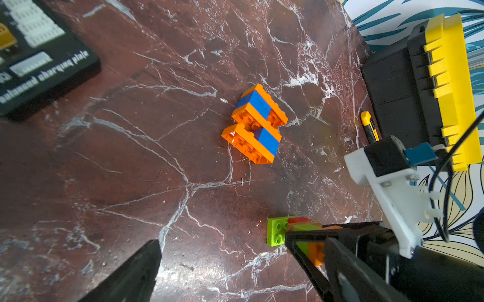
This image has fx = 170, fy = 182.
How far do the arm's fingertips sit from the orange-and-blue block @ <255, 125>?
Around 14.2 centimetres, I'd say.
